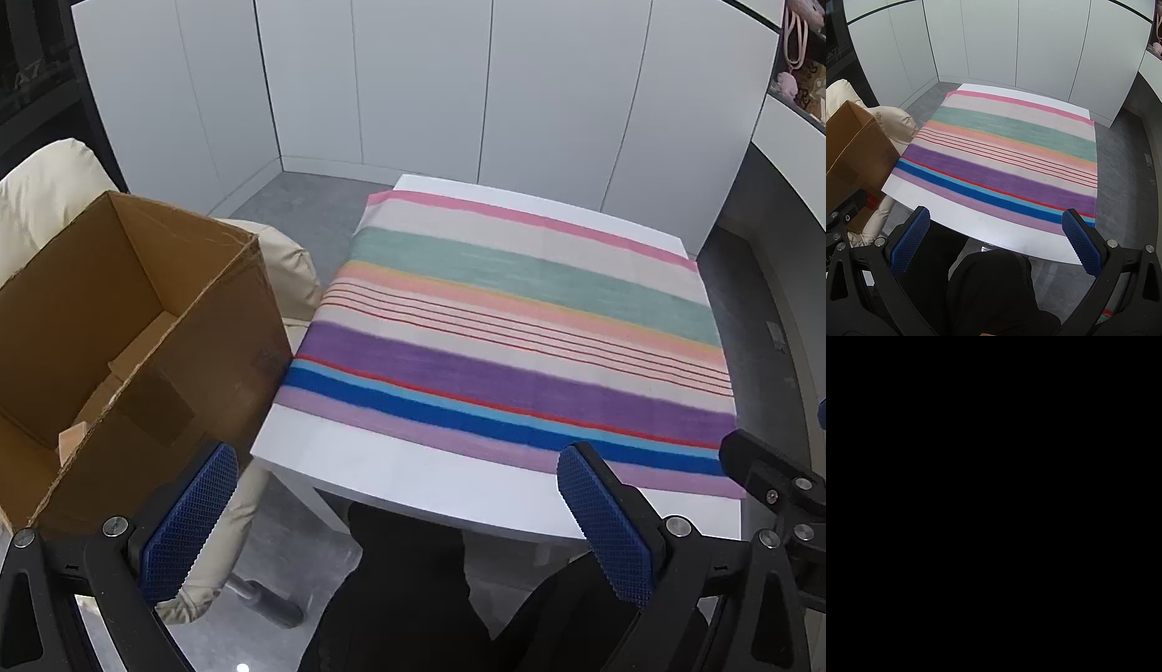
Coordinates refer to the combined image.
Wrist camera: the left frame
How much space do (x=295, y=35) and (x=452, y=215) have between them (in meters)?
1.148

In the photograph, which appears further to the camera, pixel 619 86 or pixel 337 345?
pixel 619 86

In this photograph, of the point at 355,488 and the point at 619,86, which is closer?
the point at 355,488

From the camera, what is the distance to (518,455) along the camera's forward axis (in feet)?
1.134

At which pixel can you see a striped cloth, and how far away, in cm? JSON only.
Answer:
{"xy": [524, 338], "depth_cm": 43.2}

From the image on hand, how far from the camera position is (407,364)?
40.7cm

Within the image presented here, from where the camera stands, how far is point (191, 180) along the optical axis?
1.118 meters

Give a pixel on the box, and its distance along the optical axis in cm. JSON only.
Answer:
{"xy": [113, 343], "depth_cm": 41.3}

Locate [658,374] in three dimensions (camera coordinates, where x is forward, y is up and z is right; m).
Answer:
(0.400, -0.046, 0.304)

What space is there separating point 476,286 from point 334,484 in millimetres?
295

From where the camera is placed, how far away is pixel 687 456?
1.090 feet

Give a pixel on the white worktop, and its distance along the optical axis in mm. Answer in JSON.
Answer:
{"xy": [399, 468], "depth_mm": 338}

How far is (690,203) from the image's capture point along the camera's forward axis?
1.026 metres

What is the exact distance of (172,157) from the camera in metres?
0.994

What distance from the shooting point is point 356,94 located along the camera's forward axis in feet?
3.944

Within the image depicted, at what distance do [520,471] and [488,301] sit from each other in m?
0.213

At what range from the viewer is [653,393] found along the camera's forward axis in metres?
0.384

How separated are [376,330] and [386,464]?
0.157 m

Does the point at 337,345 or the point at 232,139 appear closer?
the point at 337,345

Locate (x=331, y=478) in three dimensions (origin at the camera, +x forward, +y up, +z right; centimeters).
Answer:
(33.0, -13.1, -7.4)
